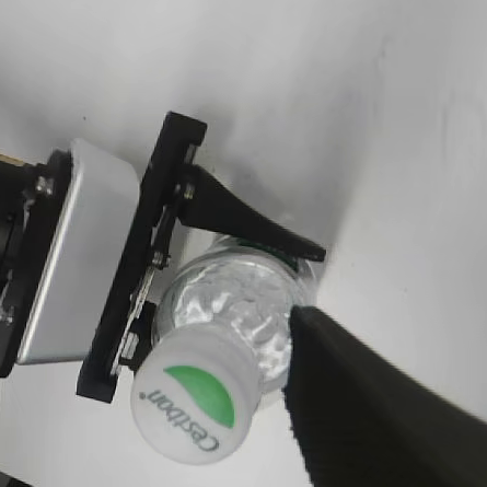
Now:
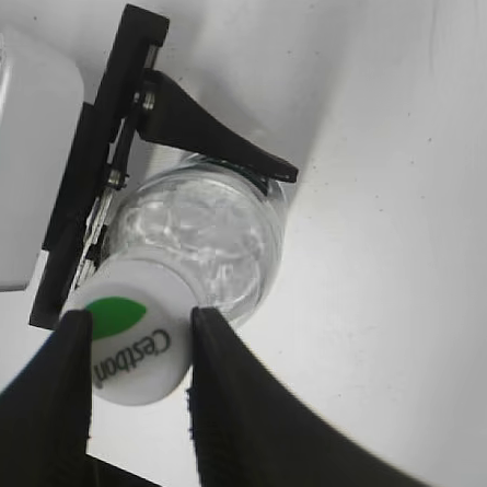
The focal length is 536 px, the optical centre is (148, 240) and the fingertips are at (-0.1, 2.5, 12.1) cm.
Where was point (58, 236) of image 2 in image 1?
[106, 312]
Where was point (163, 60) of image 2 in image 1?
[199, 155]
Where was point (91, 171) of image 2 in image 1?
[138, 253]
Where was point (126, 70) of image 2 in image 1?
[169, 167]
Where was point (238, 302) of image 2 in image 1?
[282, 371]
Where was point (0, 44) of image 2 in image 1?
[72, 153]
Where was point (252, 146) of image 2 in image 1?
[283, 230]
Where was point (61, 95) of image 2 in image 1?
[123, 195]
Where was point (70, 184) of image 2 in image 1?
[119, 265]
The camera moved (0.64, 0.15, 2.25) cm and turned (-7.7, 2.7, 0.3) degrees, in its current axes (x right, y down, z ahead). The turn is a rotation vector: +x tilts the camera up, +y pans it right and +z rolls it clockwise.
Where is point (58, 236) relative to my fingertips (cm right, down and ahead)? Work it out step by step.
In image 1: (106, 312)
Lens distortion: small
With the camera's turn undone = (106, 312) rotated by (7.7, -2.7, -0.3) degrees = (81, 240)
Shift in x = 81 - 58 = 23 px
Pixels from centre = 81 - 148 = -67 px
Depth = (focal length * move right - pixels from centre * move ahead) / shift = (536 * 0.64 - (-67) * 2.25) / 23 = (343.04 - (-150.75)) / 23 = 493.79 / 23 = 21.5 cm
Right of the camera = (x - centre x) * depth / focal length = (58 - 148) * 21.5 / 536 = -3.6 cm
Down from the camera = (y - centre y) * depth / focal length = (236 - 240) * 21.5 / 536 = -0.2 cm
From the fingertips = (right, down, depth) - fingertips = (-3.6, -0.2, 21.5) - (-0.1, 2.5, 12.1) = (-3.5, -2.7, 9.4) cm
Would closing now pinch that exact spot? no
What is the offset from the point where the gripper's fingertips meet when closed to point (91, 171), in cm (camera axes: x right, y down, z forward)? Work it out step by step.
In image 1: (138, 253)
Lens distortion: small
With the camera's turn undone = (138, 253) rotated by (7.7, -2.7, -0.3) degrees = (112, 181)
Shift in x = 112 - 91 = 21 px
Pixels from centre = 112 - 148 = -36 px
Depth = (focal length * move right - pixels from centre * move ahead) / shift = (536 * 0.64 - (-36) * 2.25) / 21 = (343.04 - (-81)) / 21 = 424.04 / 21 = 20.2 cm
Right of the camera = (x - centre x) * depth / focal length = (91 - 148) * 20.2 / 536 = -2.1 cm
Down from the camera = (y - centre y) * depth / focal length = (171 - 240) * 20.2 / 536 = -2.6 cm
From the fingertips = (right, down, depth) - fingertips = (-2.1, -2.6, 20.2) - (-0.1, 2.5, 12.1) = (-2.0, -5.1, 8.1) cm
Would closing now pinch that exact spot? no
